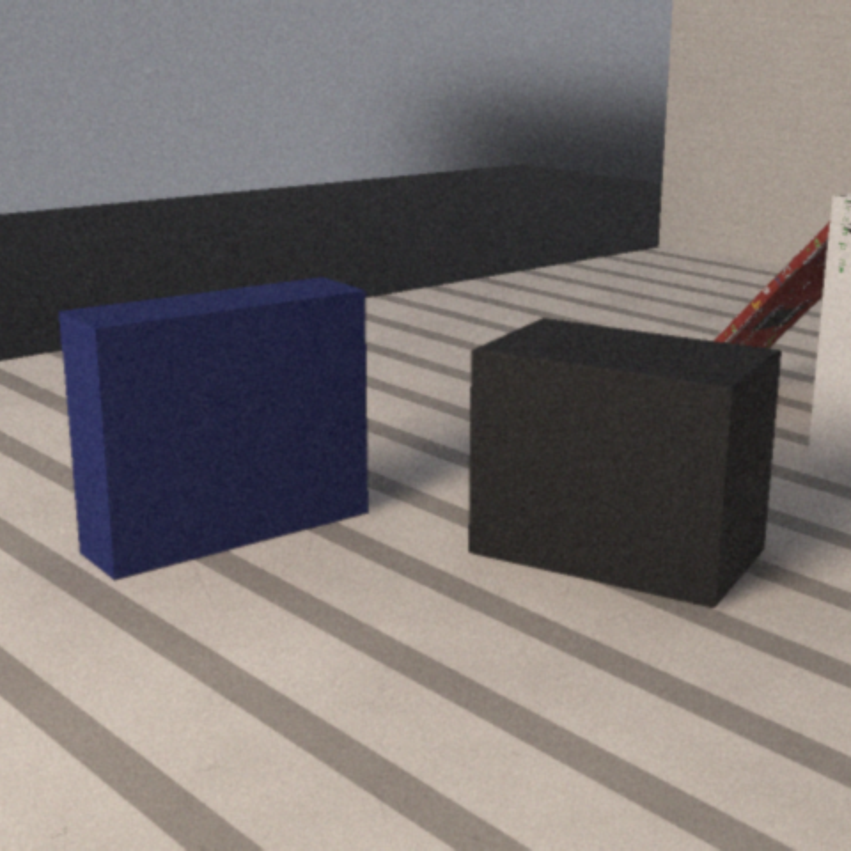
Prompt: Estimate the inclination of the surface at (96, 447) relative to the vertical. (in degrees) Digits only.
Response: 0

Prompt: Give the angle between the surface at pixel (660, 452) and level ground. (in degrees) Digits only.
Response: 90

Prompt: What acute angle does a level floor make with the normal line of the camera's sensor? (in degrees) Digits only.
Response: 18

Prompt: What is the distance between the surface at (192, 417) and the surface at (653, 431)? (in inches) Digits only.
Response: 6.1

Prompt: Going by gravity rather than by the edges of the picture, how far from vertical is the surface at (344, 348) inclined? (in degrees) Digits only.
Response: 0

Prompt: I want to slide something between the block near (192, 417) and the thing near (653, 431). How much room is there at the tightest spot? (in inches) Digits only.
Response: 2.0

